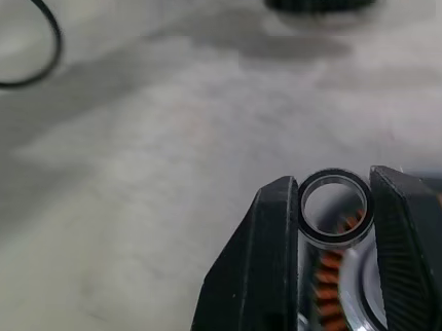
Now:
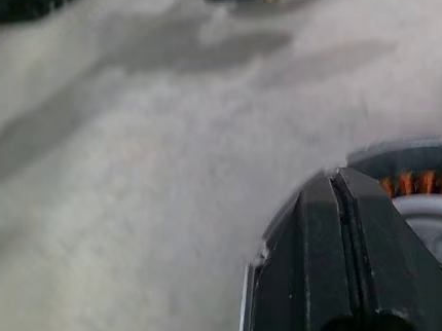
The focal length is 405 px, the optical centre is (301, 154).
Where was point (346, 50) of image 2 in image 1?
[381, 79]
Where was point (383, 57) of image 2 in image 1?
[412, 92]
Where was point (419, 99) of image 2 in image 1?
[436, 135]
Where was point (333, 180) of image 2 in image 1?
on the gripper
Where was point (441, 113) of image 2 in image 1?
out of view
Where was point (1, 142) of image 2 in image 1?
[54, 88]
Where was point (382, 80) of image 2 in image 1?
[408, 112]
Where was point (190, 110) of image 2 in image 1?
[238, 99]
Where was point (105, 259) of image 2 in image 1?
[156, 211]
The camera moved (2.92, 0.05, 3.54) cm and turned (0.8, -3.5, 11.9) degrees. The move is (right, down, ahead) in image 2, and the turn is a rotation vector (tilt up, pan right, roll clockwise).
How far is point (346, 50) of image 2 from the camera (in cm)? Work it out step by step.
In image 1: (381, 79)
Lens distortion: small
Without the rotation = (381, 79) rotated by (-0.8, 3.5, -11.9) degrees = (390, 66)
Parallax in x = 390 - 346 = 44 px
Pixels from centre = 390 - 301 = 89 px
Depth = (focal length * move right - pixels from centre * move ahead) / parallax = (405 * 2.92 - 89 * 3.54) / 44 = (1182.6 - 315.06) / 44 = 867.54 / 44 = 19.7 cm
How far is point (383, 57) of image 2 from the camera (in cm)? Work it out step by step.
In image 1: (412, 92)
Lens distortion: small
Without the rotation = (412, 92) rotated by (-0.8, 3.5, -11.9) degrees = (424, 72)
Parallax in x = 424 - 383 = 41 px
Pixels from centre = 424 - 301 = 123 px
Depth = (focal length * move right - pixels from centre * move ahead) / parallax = (405 * 2.92 - 123 * 3.54) / 41 = (1182.6 - 435.42) / 41 = 747.18 / 41 = 18.2 cm
